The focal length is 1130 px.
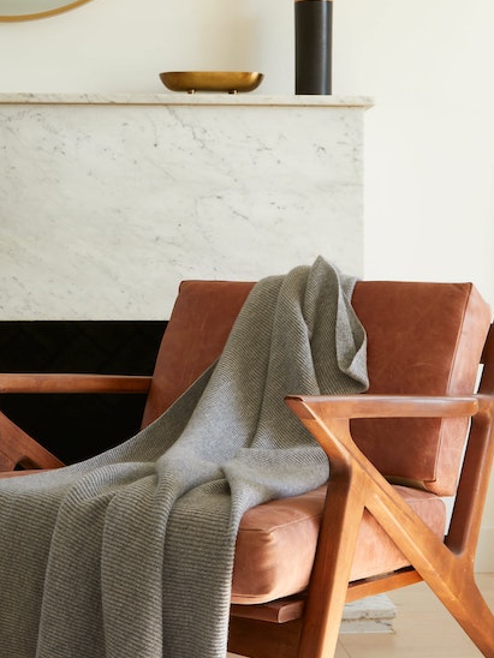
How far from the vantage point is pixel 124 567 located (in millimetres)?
1551

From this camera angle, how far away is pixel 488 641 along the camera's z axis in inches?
81.8

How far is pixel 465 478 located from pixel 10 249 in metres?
1.25

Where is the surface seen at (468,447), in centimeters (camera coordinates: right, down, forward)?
(39, 21, 205)

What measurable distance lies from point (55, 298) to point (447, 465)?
1.13 meters

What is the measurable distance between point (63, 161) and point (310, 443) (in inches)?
43.8

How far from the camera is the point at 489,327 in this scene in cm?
218

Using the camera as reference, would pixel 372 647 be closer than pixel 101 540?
No

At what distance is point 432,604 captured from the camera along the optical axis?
2.80 metres

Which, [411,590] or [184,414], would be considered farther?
[411,590]

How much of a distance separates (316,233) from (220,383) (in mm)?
826

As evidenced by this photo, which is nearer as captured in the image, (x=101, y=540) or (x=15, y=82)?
(x=101, y=540)

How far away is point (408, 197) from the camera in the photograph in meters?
3.04

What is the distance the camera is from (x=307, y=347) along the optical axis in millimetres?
2039

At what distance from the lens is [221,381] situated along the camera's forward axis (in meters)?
2.04

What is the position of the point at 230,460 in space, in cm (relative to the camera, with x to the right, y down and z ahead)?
(-3, 22, 190)

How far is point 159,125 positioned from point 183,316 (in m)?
0.62

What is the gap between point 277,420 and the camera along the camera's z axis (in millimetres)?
2000

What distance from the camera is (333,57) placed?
2985 mm

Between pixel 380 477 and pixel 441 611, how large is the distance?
121 centimetres

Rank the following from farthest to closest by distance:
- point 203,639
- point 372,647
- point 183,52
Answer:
point 183,52 > point 372,647 > point 203,639

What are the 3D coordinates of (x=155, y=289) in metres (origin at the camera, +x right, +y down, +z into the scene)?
(-0.22, -0.10, 2.75)

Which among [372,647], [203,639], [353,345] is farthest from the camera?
[372,647]
